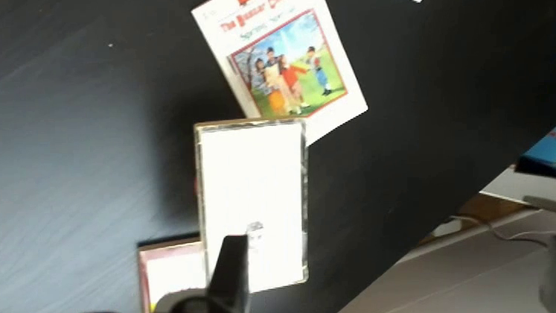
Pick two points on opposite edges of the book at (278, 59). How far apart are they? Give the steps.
Real size ≈ 13.4 cm
Endpoints: (230, 85), (335, 30)
Apparent size = sqrt((335 - 230)^2 + (85 - 30)^2) = 119 px
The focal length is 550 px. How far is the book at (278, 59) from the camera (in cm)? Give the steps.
Depth = focal length * real size / apparent size = 550 * 13.4 / 119 = 61.9 cm
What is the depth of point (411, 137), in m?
0.717
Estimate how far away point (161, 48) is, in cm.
54.1
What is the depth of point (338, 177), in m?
0.681
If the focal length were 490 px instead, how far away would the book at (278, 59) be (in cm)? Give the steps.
Depth = focal length * real size / apparent size = 490 * 13.4 / 119 = 55.2 cm
